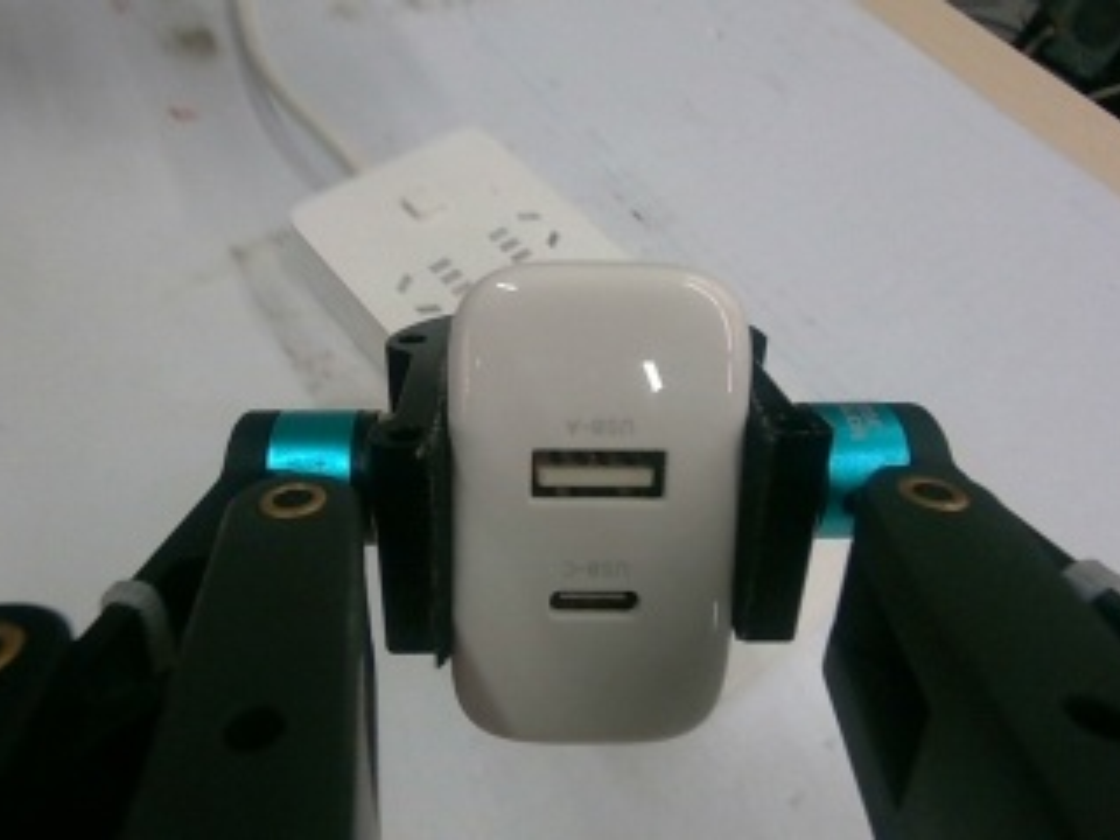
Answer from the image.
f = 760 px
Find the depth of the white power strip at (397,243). 25.8cm.
